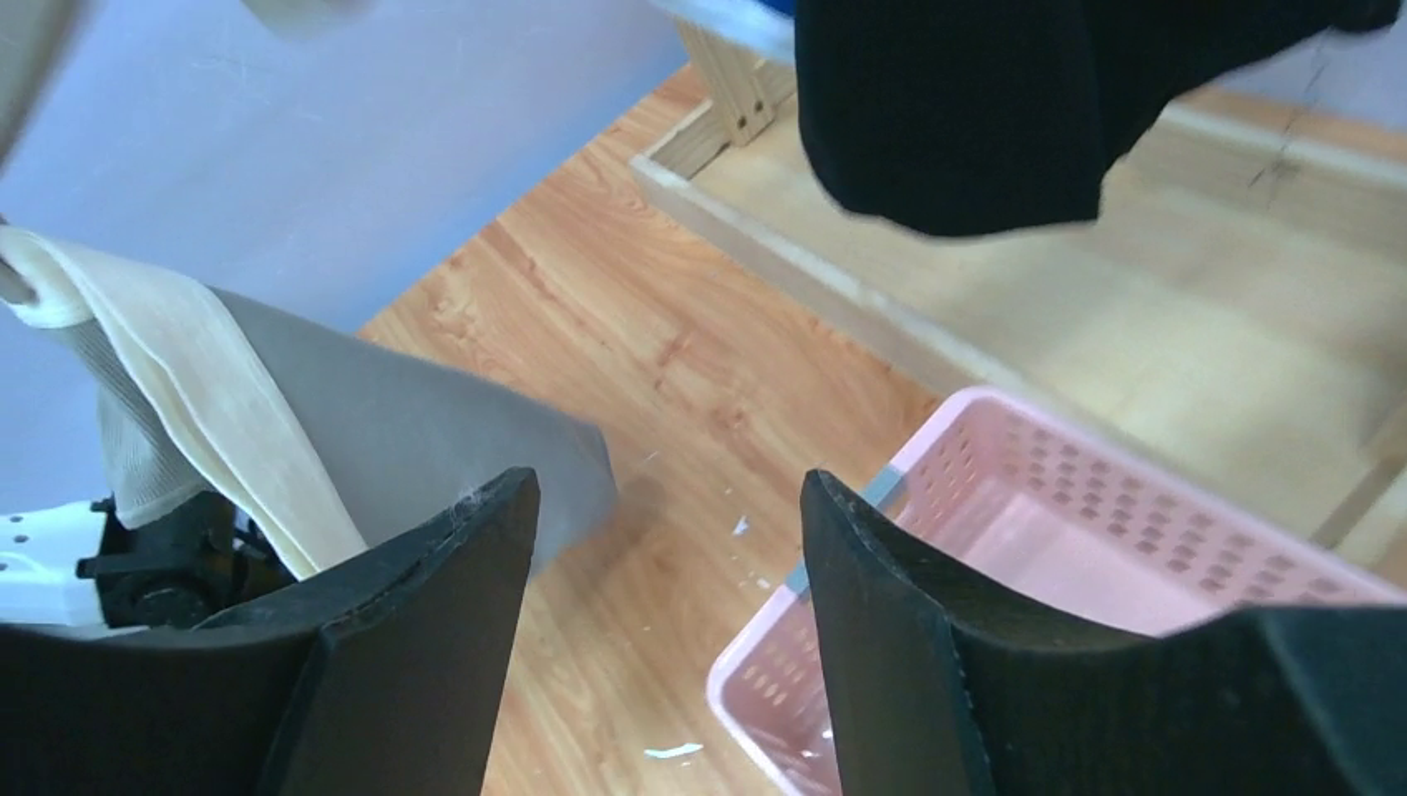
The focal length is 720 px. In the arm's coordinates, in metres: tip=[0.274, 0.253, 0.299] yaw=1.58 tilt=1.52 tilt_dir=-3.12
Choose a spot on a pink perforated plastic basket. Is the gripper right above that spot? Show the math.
Pink perforated plastic basket: at (1082, 526)
Going straight down, the gripper lands at: (872, 752)
Error right in the picture ≈ 0.129 m
Error up in the picture ≈ 0.100 m
Picture right, in the arm's axes = (cos(yaw), sin(yaw)) = (cos(1.58), sin(1.58)) = (-0.009, 1.000)
Picture up, in the arm's axes = (-sin(yaw), cos(yaw)) = (-1.000, -0.009)
Move = error right × picture right + error up × picture up = 0.129 × (-0.009, 1.000) + 0.100 × (-1.000, -0.009) = (-0.101, 0.128) m
New position = tip + move = (0.274, 0.253) + (-0.101, 0.128) = (0.173, 0.381) m
Distance to move = √((-0.101)² + 0.128²) = 0.163 m
Lined up (within 0.02 m)? 0.163 ≥ 0.02, so no
